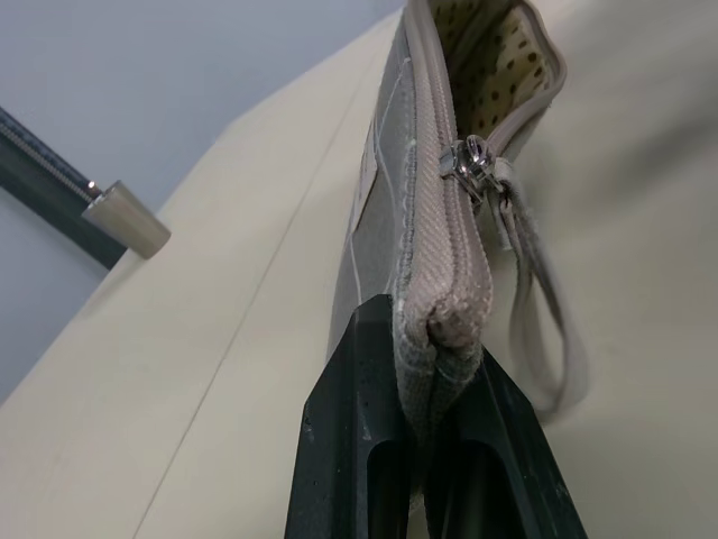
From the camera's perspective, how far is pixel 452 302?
57 millimetres

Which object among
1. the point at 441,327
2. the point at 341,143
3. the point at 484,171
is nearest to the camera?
the point at 441,327

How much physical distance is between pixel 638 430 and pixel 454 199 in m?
0.078

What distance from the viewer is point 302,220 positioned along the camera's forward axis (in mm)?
329

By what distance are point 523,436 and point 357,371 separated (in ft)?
0.082

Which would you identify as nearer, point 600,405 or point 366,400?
point 366,400

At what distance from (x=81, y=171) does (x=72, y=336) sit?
0.460 metres

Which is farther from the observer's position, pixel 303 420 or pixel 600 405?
pixel 600 405

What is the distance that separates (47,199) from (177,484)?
0.799 m

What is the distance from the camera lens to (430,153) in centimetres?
8.2

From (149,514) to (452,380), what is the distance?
21.0cm

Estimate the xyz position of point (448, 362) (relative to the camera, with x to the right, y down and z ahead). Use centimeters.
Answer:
(1.2, 1.2, 6.0)

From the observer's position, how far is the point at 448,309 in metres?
0.057

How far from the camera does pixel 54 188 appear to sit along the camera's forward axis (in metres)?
0.796

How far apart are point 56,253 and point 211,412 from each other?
799 mm

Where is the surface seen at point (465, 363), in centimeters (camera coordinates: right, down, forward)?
(1.4, 1.3, 6.1)

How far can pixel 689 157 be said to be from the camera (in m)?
0.152

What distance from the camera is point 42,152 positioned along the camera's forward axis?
0.762m

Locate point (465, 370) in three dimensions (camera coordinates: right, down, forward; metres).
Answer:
(0.014, 0.014, 0.061)

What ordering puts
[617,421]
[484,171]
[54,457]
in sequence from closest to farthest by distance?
1. [484,171]
2. [617,421]
3. [54,457]

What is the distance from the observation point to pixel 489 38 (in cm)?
14.0

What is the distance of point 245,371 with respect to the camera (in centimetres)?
24.0

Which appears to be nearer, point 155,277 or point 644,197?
point 644,197
